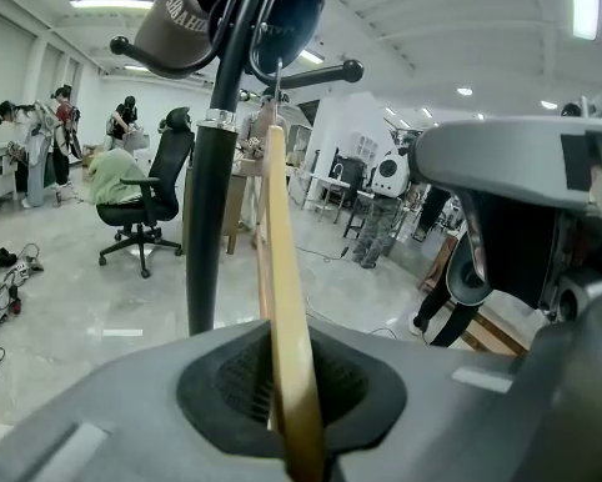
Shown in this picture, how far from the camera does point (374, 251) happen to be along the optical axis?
2313 millimetres

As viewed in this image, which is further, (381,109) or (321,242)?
(381,109)

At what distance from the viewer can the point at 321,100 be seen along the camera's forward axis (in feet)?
12.933

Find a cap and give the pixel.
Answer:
(201, 4)

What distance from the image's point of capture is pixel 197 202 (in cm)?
21.5

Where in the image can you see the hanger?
(285, 284)

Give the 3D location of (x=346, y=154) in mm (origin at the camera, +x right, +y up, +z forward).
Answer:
(1105, 2041, 4169)

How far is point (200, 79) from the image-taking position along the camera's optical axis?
3645mm

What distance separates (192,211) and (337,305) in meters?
1.558

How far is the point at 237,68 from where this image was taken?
0.515ft

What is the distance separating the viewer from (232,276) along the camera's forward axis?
1503 millimetres

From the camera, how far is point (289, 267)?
10.5cm

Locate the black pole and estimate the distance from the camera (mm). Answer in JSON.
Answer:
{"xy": [210, 210], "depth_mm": 223}

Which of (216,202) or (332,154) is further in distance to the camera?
(332,154)

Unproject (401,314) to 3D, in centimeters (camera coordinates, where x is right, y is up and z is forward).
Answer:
(98.1, -71.6, 169.7)

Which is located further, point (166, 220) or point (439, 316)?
point (439, 316)

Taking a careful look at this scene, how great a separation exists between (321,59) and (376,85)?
1.390 metres

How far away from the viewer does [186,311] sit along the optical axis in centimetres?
104.8

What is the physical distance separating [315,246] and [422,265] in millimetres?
1688

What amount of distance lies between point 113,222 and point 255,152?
143.6 cm
